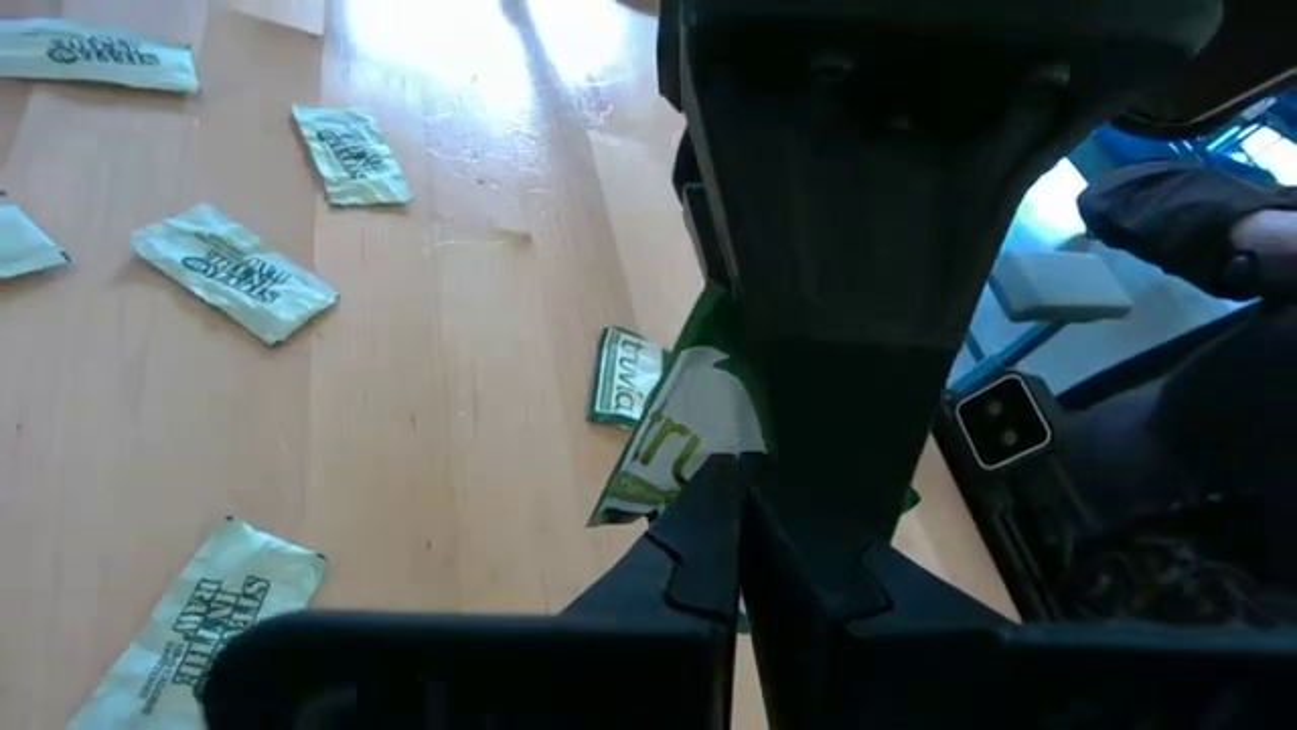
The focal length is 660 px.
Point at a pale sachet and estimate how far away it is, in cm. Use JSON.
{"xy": [199, 246], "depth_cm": 23.5}
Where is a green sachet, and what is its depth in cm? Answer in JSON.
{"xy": [704, 414], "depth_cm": 10.7}
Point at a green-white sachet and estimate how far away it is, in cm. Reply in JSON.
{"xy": [353, 155], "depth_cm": 29.3}
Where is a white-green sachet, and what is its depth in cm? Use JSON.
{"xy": [33, 254], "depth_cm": 20.7}
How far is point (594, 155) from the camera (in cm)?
38.1
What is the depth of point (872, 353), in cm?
9.4
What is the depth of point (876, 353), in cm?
9.4
